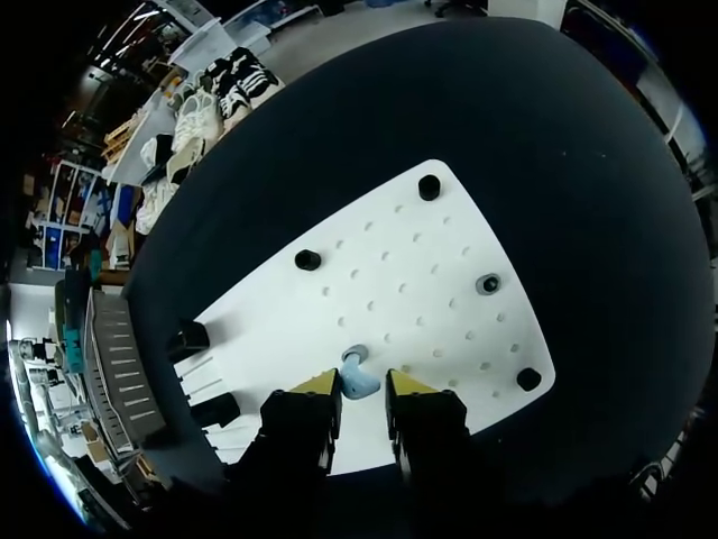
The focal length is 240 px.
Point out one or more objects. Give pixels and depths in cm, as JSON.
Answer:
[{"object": "grey peg", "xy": [488, 284], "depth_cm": 10.7}, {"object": "white board", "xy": [404, 281], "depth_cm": 12.6}]

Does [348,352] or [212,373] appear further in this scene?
[212,373]

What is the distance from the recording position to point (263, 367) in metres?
0.147

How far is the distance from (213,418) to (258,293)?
0.106 metres

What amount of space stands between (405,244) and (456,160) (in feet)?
0.220

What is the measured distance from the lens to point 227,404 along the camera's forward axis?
0.440 ft

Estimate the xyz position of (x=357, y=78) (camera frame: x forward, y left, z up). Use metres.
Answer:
(0.152, 0.006, 0.180)

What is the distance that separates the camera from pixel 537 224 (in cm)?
11.3

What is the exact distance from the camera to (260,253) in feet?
0.524

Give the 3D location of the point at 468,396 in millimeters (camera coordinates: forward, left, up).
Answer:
(113, -59, -65)

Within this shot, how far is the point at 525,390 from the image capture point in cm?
9.7

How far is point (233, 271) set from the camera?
0.166 metres

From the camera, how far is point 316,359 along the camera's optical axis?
0.449 feet

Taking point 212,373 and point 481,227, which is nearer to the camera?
point 481,227

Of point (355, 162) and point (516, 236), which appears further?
point (355, 162)

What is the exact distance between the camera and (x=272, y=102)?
0.572 ft

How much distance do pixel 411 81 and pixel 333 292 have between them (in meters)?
0.179

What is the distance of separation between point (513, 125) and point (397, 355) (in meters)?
0.178
